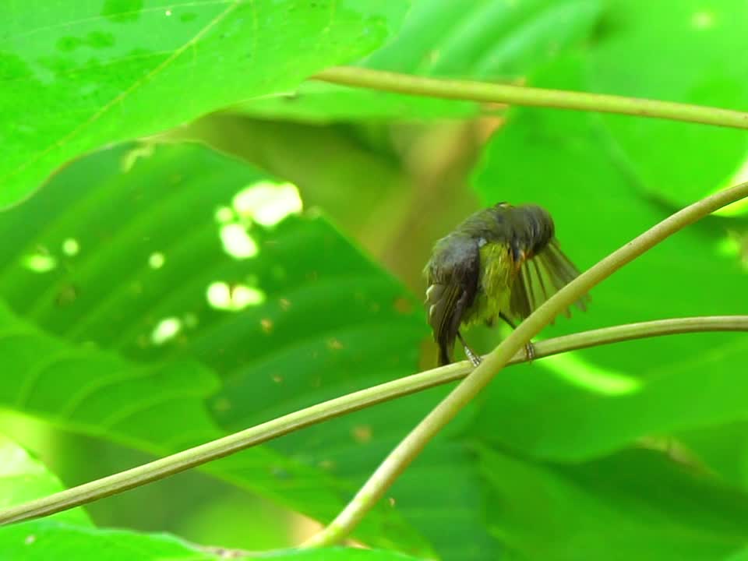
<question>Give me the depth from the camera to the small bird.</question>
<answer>75.4 cm</answer>
